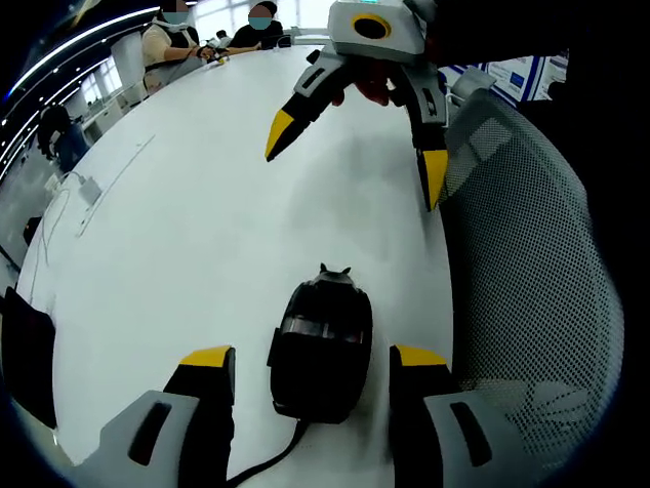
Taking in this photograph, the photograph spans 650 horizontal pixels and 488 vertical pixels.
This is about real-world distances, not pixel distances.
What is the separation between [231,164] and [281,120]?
141 mm

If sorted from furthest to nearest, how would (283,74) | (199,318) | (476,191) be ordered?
(283,74)
(476,191)
(199,318)

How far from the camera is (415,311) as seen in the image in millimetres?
181

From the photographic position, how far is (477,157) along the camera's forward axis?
0.228 m

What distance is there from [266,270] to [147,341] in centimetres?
15.0

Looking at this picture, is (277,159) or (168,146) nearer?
(277,159)

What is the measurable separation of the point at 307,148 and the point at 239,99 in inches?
12.20

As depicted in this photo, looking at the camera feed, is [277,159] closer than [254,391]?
No

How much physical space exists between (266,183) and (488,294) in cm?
28.2

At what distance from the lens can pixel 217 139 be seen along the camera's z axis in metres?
0.317

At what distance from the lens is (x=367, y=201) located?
0.244m

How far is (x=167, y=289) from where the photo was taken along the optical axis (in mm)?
177

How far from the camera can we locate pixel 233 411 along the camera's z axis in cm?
12.5

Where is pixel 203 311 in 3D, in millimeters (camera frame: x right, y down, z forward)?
(-111, 61, 170)

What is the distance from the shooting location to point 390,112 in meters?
0.385

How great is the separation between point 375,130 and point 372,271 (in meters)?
0.263

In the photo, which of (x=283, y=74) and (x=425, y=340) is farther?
(x=283, y=74)

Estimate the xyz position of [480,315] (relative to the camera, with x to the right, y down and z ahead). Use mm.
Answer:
(157, 70, 169)

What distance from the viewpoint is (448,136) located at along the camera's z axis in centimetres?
25.9

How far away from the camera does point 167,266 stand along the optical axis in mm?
191

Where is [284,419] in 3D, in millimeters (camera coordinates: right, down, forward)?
(-30, 135, 125)

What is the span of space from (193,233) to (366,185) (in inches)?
8.41

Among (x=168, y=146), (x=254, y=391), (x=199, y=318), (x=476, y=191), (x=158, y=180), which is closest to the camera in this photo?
(x=254, y=391)
